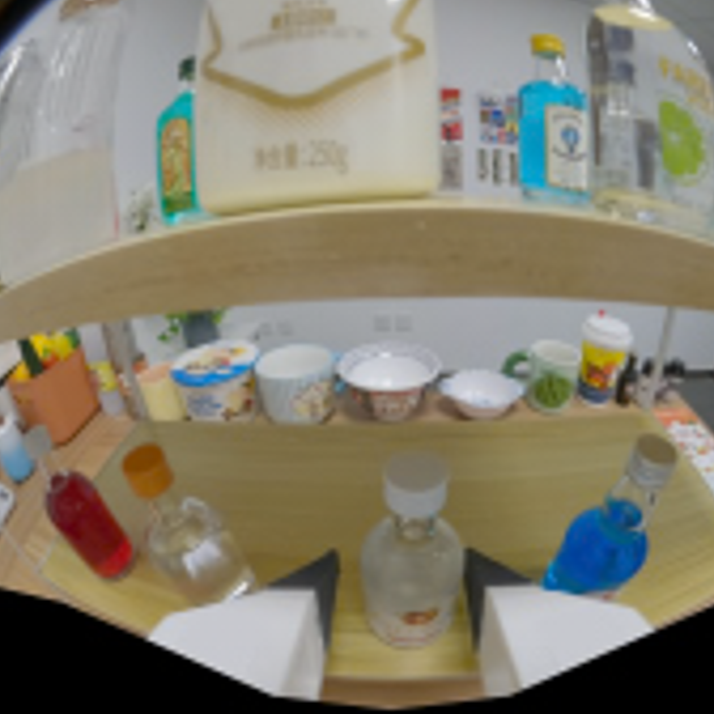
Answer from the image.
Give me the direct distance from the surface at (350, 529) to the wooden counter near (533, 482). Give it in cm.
12.1 cm
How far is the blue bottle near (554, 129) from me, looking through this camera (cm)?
12.4 cm
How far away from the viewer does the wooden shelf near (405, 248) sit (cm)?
4.0 cm
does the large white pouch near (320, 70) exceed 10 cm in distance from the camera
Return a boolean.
False
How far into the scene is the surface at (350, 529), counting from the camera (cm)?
19.6 cm
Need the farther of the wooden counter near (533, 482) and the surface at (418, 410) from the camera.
The surface at (418, 410)
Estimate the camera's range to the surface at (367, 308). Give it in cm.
196.5 cm
